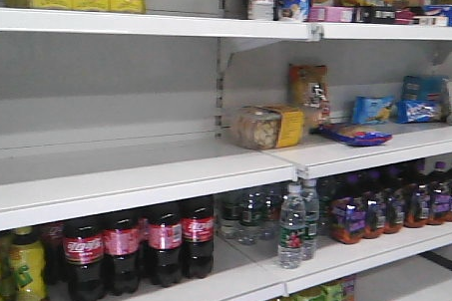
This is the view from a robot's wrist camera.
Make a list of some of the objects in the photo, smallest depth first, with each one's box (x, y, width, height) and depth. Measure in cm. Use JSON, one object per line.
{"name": "dark cola bottle", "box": [38, 221, 29, 64], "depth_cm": 104.2}
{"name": "dark cola bottle", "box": [103, 209, 37, 86], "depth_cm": 106.3}
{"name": "dark cola bottle", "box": [145, 201, 38, 86], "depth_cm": 110.5}
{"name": "dark cola bottle", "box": [181, 195, 34, 83], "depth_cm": 114.0}
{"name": "clear plastic water bottle", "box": [278, 183, 27, 86], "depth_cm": 121.9}
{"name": "clear plastic water bottle", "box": [301, 179, 18, 81], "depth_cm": 123.3}
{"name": "clear plastic water bottle", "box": [236, 187, 28, 58], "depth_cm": 135.9}
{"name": "clear plastic water bottle", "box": [260, 183, 22, 57], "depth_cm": 136.6}
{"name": "blue snack bag", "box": [351, 97, 43, 28], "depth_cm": 153.9}
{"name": "blue snack bag", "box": [396, 101, 46, 23], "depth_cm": 161.1}
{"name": "blue snack box", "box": [401, 76, 47, 25], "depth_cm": 166.6}

